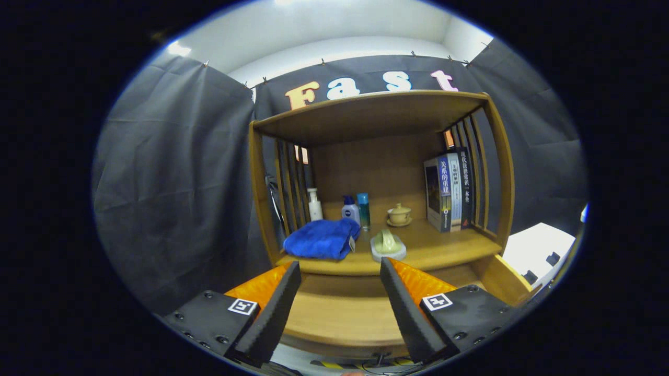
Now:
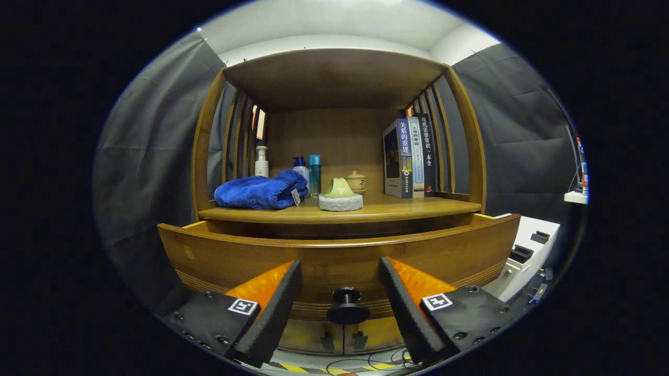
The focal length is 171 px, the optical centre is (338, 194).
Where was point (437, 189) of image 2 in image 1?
[472, 221]
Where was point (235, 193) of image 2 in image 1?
[303, 248]
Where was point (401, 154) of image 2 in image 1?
[442, 194]
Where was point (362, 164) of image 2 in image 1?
[406, 194]
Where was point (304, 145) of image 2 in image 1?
[350, 179]
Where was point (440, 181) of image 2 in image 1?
[476, 212]
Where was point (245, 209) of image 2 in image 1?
[312, 260]
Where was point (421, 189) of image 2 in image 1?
[458, 224]
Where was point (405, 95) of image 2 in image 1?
[443, 123]
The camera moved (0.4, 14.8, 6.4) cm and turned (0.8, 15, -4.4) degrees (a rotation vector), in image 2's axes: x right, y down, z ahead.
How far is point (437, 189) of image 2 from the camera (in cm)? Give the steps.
Match in image 1: (472, 221)
Lens distortion: too large to triangulate
Depth by eye ≈ 42.0 cm
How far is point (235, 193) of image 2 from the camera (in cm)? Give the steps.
Match in image 1: (303, 248)
Lens distortion: too large to triangulate
Depth by eye ≈ 29.4 cm
